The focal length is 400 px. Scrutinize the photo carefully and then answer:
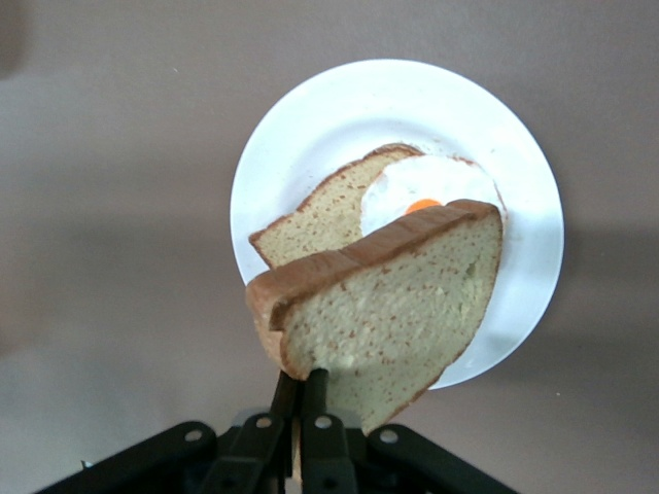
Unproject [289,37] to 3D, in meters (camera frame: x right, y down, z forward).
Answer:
(-0.030, -0.151, 0.282)

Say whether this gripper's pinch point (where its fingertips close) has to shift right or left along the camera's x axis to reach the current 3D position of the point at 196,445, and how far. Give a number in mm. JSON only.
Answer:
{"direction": "left", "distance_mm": 26}

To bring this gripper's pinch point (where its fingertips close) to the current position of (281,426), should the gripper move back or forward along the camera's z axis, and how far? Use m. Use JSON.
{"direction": "back", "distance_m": 0.047}

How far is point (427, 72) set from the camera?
23.1cm

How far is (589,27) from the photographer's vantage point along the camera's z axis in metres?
0.218

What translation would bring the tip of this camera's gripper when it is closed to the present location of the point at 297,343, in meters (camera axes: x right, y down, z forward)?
(-0.001, -0.027, -0.025)

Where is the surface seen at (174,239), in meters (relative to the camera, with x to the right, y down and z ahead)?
(-0.148, -0.009, 0.373)

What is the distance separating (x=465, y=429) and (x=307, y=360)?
8.84 inches

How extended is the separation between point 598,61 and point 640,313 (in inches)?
6.01

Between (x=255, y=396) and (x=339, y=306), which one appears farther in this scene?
(x=255, y=396)

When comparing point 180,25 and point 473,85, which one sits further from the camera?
point 180,25

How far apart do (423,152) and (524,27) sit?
9.0 cm

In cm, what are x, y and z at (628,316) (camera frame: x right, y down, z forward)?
(18.6, 4.3, 24.7)

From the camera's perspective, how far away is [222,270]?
360mm

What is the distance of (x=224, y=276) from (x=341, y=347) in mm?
231

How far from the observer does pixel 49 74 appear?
1.240ft

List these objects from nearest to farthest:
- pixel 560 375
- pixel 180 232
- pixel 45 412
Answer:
pixel 560 375
pixel 180 232
pixel 45 412

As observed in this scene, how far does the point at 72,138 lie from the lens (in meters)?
0.389

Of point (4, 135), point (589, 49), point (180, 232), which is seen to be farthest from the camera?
point (4, 135)

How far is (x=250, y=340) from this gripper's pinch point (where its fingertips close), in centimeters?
21.7

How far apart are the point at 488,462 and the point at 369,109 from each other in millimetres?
281

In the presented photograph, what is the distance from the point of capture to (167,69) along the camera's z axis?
1.073 ft

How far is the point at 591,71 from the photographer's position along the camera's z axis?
0.730 ft

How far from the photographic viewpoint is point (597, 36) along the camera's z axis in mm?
218

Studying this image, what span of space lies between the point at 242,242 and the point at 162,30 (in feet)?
0.604

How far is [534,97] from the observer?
9.28 inches

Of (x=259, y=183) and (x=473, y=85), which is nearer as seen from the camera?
(x=473, y=85)
